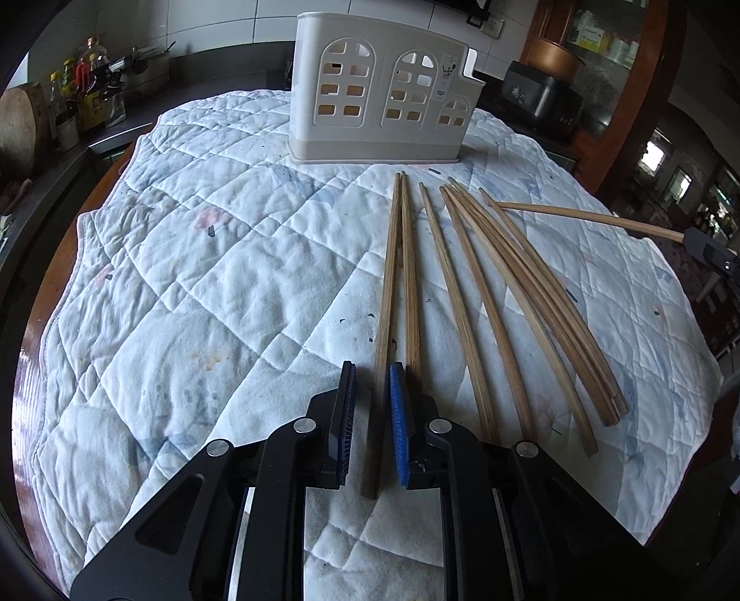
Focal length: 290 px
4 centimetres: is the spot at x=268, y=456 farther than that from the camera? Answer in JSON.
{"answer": true}
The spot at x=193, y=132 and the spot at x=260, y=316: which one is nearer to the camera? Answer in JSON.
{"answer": "spot at x=260, y=316"}
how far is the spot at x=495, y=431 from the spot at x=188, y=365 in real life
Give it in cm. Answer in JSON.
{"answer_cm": 15}
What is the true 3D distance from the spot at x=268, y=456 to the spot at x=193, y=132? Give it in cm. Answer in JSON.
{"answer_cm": 39}
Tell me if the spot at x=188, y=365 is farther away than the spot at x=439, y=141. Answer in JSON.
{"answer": false}
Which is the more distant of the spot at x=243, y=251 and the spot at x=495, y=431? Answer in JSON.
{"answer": "spot at x=243, y=251"}
